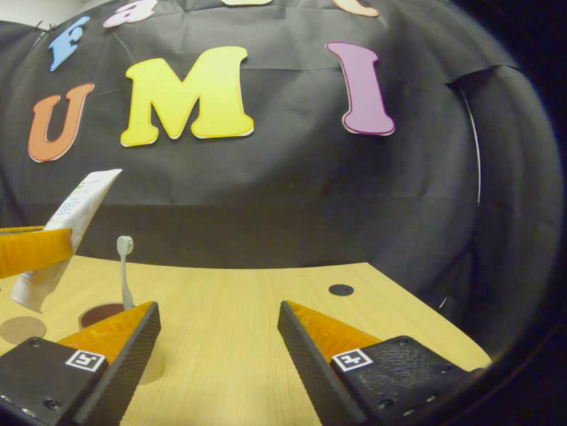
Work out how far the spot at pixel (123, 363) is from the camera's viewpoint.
About 5.9 cm.
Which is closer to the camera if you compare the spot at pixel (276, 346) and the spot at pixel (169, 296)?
I'd say the spot at pixel (276, 346).
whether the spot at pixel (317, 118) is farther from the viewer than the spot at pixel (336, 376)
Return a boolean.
True
